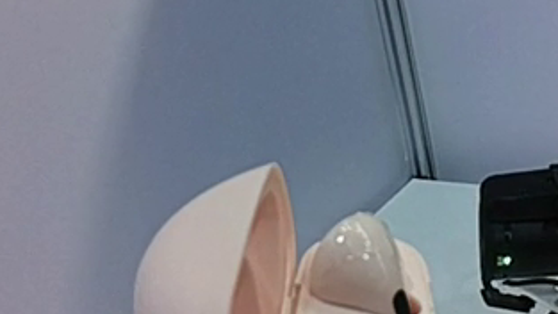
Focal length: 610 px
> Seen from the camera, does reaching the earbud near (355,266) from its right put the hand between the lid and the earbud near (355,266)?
No.
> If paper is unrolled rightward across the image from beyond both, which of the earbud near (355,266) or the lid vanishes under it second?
The earbud.
